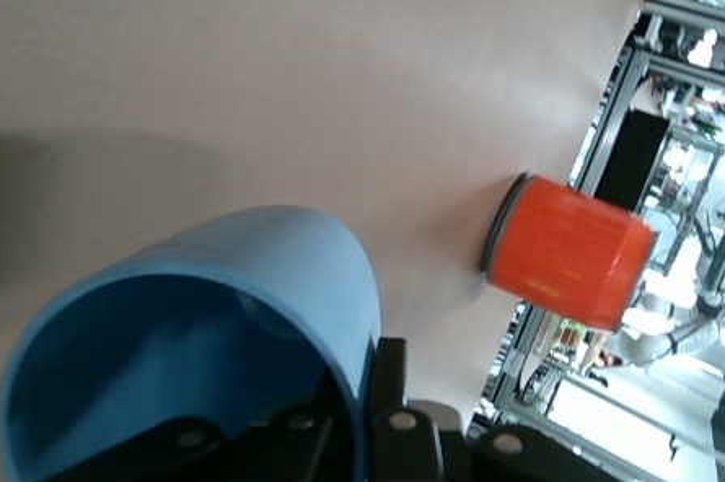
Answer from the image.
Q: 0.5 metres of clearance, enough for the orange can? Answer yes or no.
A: Yes
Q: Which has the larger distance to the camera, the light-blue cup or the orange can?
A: The orange can
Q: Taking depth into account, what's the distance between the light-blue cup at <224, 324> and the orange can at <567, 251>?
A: 0.722 metres
